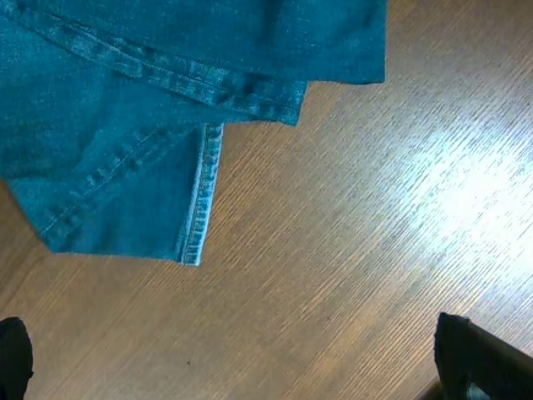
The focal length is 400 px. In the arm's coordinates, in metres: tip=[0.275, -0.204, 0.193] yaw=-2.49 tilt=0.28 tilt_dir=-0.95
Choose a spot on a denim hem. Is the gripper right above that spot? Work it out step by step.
Denim hem: at (200, 212)
Going straight down, the gripper lands at: (218, 201)
Gap right in the image ~ -0.013 m
Gap up in the image ~ -0.007 m
Image right, in the arm's axes = (cos(yaw), sin(yaw)) = (cos(-2.49), sin(-2.49)) = (-0.795, -0.606)
Image up, in the arm's axes = (-sin(yaw), cos(yaw)) = (0.606, -0.795)
Move = gap right * image right + gap up * image up = -0.013 * (-0.795, -0.606) + (-0.007) * (0.606, -0.795) = (0.006, 0.013) m
New position = tip + move = (0.275, -0.204) + (0.006, 0.013) = (0.281, -0.191) m
Distance to move = sqrt(0.006**2 + 0.013**2) = 0.014 m
Lined up (within 0.02 m)? 0.014 < 0.02, so yes
